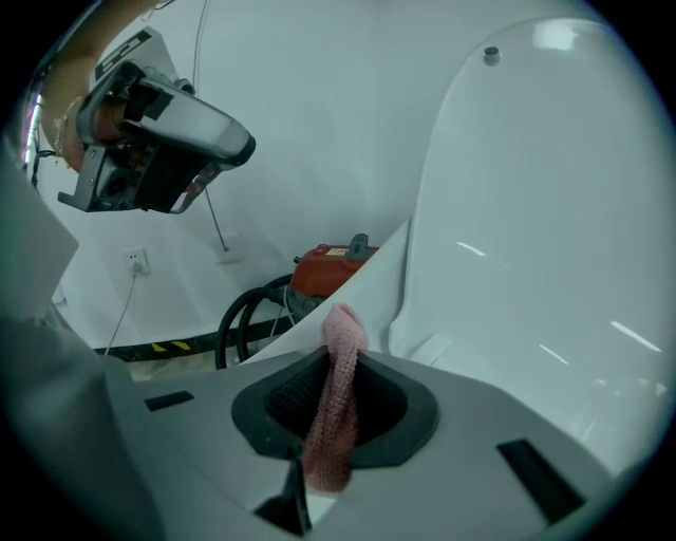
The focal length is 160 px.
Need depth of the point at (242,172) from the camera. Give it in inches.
Around 16 inches.
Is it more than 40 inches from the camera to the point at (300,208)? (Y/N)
N.
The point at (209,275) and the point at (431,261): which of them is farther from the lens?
The point at (209,275).
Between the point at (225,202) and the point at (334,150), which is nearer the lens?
The point at (225,202).
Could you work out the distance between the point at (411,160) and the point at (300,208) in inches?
Around 18 inches.
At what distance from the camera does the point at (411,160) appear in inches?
Around 19 inches.
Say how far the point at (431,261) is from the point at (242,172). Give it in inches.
Around 22 inches.
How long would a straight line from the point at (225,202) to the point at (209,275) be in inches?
Around 10 inches.
